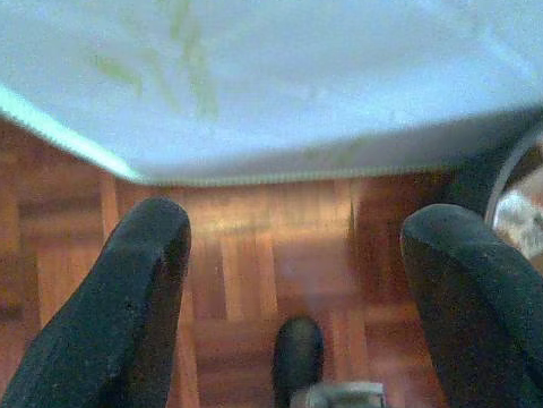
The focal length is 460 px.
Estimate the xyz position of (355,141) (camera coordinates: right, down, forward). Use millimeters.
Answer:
(87, -65, 475)

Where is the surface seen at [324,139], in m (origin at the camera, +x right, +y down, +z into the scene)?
(0.052, -0.064, 0.459)

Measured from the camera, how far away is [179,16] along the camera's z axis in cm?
21.7

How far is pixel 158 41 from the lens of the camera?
23.8 centimetres

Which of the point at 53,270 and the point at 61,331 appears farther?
the point at 53,270

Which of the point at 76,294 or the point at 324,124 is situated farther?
the point at 324,124

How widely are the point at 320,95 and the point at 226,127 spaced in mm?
97

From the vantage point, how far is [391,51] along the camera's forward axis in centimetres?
27.1

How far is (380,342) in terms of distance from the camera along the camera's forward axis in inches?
26.23

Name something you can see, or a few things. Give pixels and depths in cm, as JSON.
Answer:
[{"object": "parquet floor", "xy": [239, 270], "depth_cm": 65.7}]

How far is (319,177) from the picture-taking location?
2.195 feet

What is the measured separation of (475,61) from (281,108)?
5.51 inches

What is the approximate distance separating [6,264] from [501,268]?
705 millimetres

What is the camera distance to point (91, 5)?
0.204m

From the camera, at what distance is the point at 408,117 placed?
0.407 meters

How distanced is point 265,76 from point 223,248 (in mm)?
396

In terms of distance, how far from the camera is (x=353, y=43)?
25.7 cm

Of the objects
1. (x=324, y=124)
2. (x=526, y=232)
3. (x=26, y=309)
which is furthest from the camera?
(x=26, y=309)
